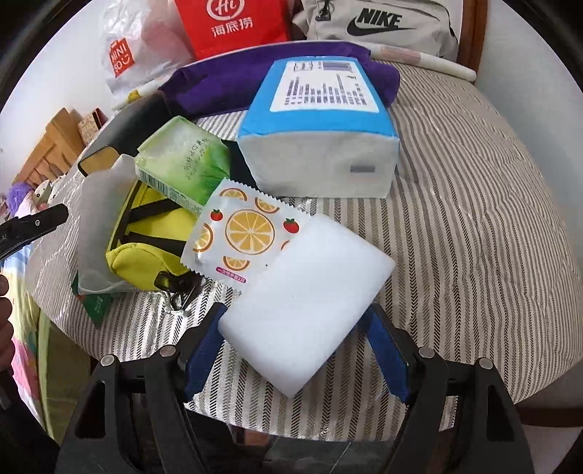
Question: distance camera the point at (x=275, y=95)
Answer: roughly 12.4 centimetres

Question: How far off is the point at (x=369, y=230) from the point at (x=333, y=416)?
Answer: roughly 11.5 centimetres

Question: i need the depth for the point at (x=333, y=416)
Answer: roughly 9.5 centimetres

Question: distance from camera to the point at (x=369, y=230)?
Answer: roughly 14.0 centimetres

